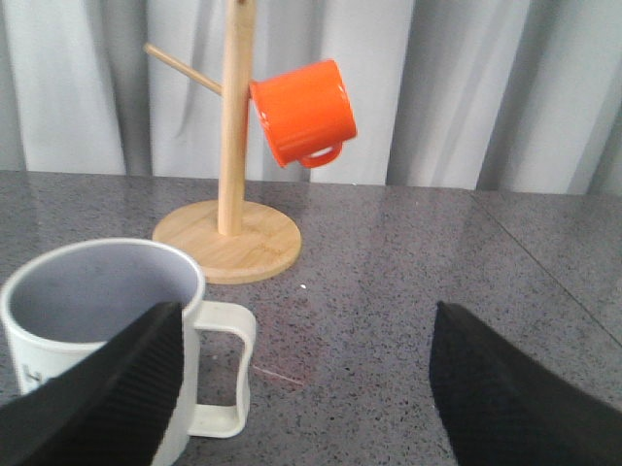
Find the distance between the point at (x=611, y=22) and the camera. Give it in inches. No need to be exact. 21 inches, roughly.
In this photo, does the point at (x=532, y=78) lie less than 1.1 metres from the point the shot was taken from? Yes.
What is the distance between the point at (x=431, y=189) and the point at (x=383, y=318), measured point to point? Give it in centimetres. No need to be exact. Somewhere around 28 centimetres.
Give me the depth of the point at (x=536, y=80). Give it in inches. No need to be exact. 23 inches.
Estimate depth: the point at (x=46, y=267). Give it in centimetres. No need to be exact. The depth is 23 centimetres.
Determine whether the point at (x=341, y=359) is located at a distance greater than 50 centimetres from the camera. No.
